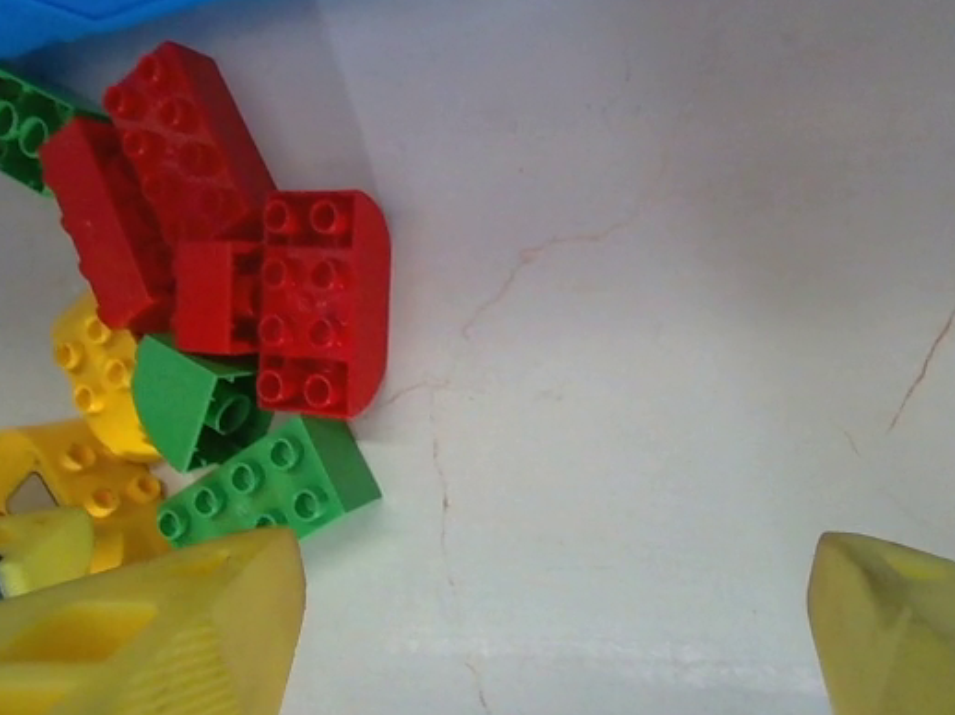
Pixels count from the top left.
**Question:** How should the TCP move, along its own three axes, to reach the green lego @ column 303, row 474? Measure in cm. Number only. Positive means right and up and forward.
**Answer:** -7, -6, 9

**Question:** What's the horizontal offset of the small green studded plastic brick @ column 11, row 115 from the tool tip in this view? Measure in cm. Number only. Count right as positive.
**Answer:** -19

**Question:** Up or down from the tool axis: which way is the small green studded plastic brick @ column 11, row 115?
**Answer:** up

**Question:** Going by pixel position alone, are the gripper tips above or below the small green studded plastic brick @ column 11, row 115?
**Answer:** Below

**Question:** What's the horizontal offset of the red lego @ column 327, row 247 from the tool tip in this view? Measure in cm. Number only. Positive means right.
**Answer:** -6

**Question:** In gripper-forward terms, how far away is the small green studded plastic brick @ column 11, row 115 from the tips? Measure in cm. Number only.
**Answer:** 18

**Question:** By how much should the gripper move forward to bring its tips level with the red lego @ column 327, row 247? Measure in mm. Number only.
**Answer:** 118

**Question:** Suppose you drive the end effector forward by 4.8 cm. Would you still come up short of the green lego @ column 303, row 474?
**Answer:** Yes

